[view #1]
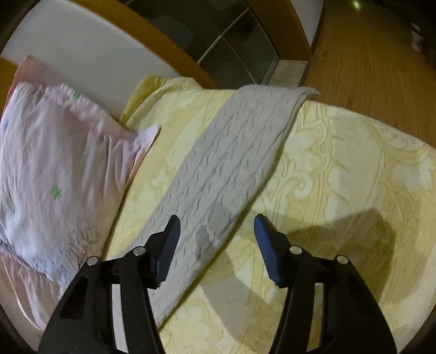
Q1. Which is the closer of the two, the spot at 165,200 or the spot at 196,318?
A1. The closer one is the spot at 196,318.

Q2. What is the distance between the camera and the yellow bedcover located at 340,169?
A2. The camera is 7.0cm from the yellow bedcover located at 340,169.

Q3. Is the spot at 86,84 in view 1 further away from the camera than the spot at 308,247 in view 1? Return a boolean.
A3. True

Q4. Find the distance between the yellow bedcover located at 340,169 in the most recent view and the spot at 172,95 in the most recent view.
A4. Just about 24.9cm.

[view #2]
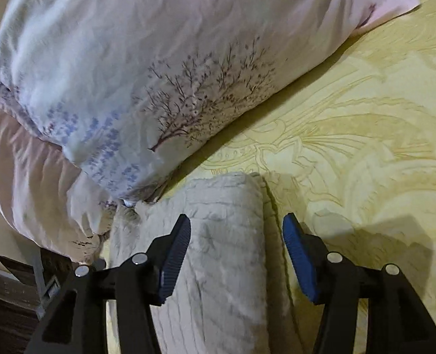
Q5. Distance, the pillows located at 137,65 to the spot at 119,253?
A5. Somewhere around 22.5cm.

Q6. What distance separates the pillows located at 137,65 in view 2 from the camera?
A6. About 12.7cm.

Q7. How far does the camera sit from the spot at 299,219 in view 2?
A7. Roughly 13.6cm from the viewpoint.

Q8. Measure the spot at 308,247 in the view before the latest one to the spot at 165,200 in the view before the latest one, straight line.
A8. It's about 12.4cm.

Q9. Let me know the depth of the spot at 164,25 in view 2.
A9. Depth: 10.6cm.

